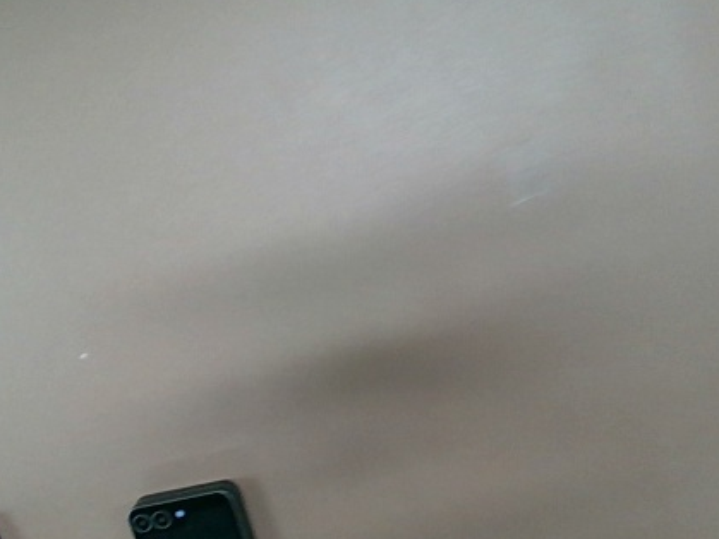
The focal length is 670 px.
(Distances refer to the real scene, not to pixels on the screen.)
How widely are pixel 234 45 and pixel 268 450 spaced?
0.777ft

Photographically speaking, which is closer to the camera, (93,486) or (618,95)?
(618,95)

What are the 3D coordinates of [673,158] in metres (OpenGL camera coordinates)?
(0.166, 0.058, -0.366)

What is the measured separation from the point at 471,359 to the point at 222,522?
0.596 feet

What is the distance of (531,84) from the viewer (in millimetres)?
363

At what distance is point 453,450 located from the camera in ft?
1.30

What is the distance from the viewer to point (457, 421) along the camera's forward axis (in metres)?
0.40

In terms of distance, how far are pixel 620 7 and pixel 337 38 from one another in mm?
146

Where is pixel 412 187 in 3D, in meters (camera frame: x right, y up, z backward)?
(0.029, 0.045, -0.374)

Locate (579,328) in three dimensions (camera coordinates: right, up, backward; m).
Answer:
(0.124, -0.034, -0.383)

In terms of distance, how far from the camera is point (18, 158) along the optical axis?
380 millimetres

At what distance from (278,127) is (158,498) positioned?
238mm

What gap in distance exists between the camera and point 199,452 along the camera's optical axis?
1.331 ft

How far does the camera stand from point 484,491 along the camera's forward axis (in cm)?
40.1

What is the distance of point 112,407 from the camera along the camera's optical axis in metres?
0.40

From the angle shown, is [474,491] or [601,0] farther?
[474,491]

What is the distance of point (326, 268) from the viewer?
383 millimetres

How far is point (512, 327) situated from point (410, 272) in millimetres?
66

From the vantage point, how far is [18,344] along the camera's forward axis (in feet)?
1.31

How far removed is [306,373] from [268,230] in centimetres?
8.7

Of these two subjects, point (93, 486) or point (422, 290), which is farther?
point (93, 486)
